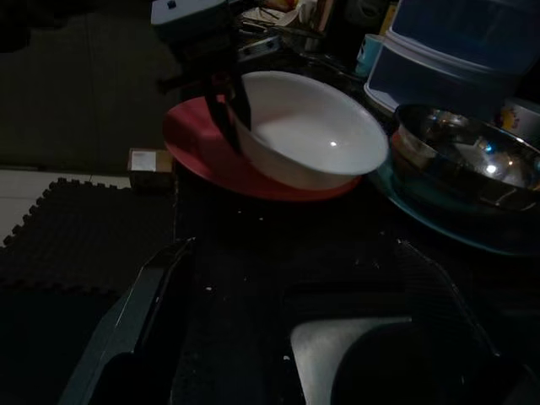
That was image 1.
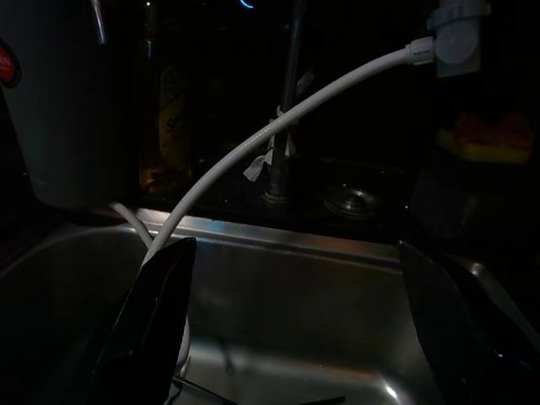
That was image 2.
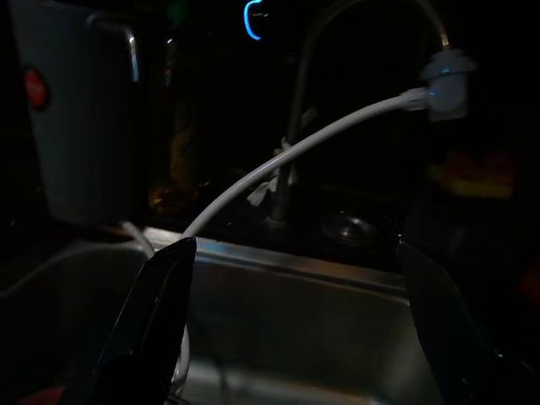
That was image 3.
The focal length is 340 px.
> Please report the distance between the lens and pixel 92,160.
Its depth is about 38.3 cm.
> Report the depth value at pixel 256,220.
Roughly 47.7 cm.
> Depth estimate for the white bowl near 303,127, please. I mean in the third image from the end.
Maybe 39.3 cm.
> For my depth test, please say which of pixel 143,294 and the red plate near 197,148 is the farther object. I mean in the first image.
I'd go with the red plate near 197,148.
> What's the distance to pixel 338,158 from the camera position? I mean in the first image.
About 36.9 cm.
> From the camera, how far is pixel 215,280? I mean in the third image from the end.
Approximately 22.2 cm.
